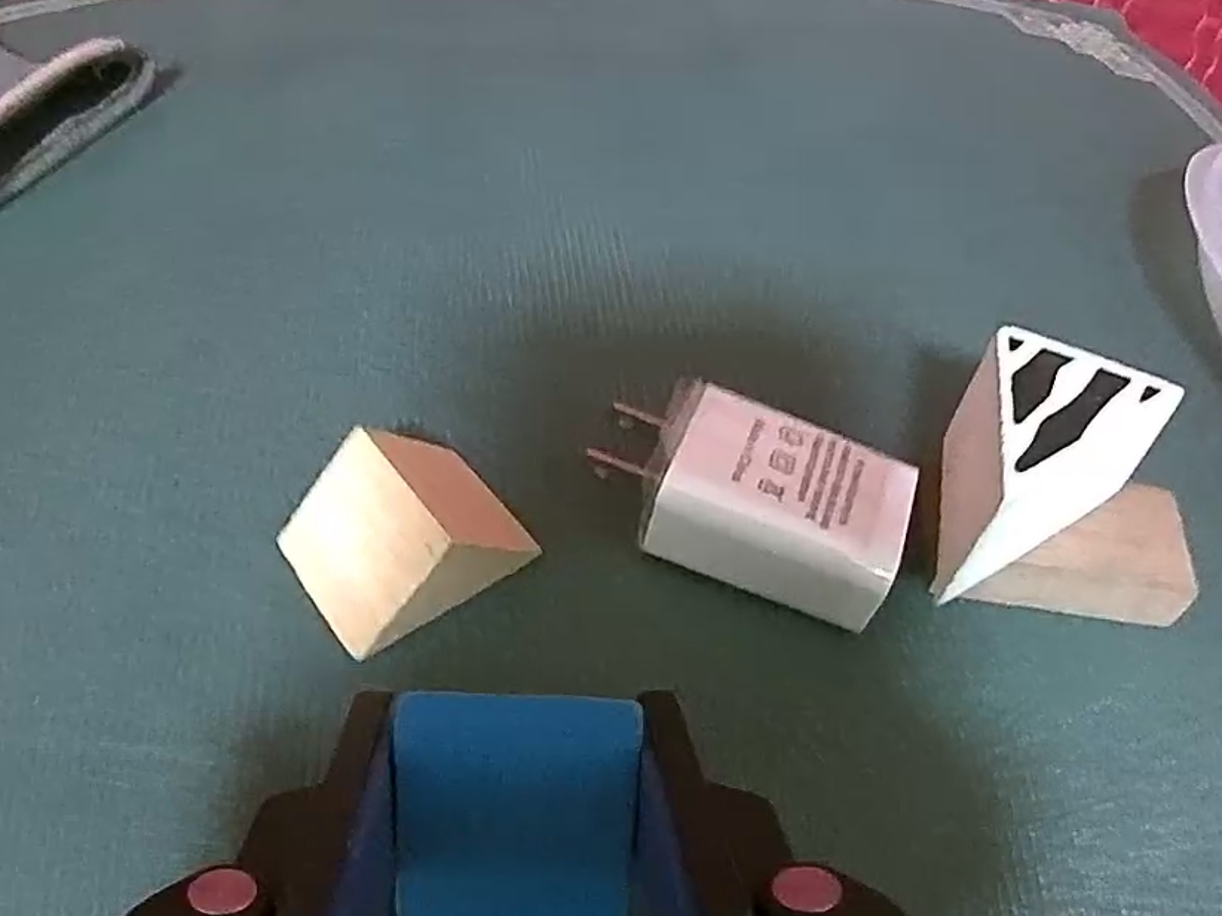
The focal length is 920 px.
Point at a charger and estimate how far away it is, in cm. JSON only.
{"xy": [768, 502], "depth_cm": 14.6}
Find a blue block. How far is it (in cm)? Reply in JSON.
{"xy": [513, 792], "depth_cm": 10.7}
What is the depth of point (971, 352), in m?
0.207
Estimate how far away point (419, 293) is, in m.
0.211
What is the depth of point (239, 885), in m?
0.076
